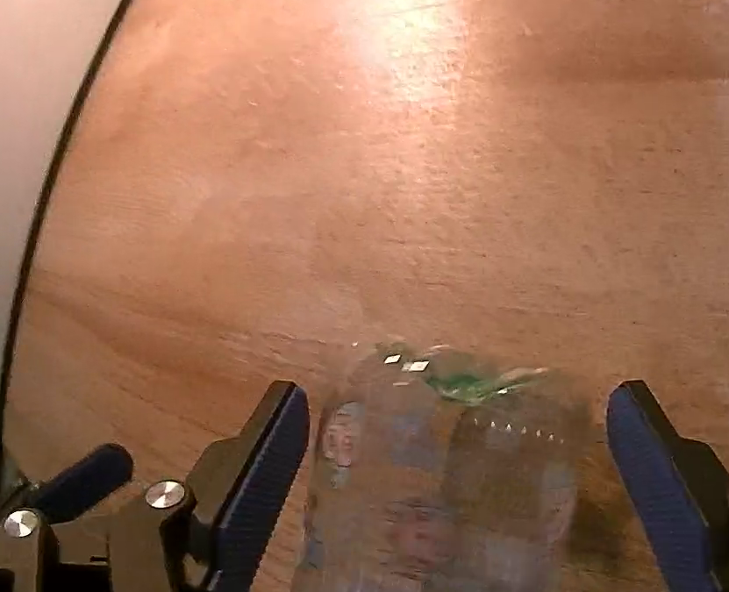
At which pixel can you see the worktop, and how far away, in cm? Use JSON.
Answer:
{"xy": [550, 110], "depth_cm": 16.3}

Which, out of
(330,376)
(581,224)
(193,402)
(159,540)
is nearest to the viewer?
(159,540)

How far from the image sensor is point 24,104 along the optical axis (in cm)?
37.8

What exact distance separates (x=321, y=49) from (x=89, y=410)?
0.780ft

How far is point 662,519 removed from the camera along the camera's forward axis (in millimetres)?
79

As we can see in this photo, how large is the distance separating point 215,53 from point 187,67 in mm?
29

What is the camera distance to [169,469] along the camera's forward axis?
0.23 meters

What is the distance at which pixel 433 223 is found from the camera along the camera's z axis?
0.18 meters

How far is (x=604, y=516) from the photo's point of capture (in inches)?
5.04

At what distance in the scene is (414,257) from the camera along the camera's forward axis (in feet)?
0.59

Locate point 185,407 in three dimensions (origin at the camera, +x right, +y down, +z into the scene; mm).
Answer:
(-82, 51, 234)

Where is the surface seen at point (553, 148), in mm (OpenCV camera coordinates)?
(59, -47, 159)

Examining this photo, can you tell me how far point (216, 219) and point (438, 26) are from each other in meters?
0.13

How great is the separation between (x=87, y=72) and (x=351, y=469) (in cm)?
45.8

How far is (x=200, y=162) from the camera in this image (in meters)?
0.27

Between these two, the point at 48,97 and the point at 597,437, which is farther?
the point at 48,97

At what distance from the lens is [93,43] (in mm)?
419

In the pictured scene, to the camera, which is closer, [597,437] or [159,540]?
[159,540]

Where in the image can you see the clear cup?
(429, 558)
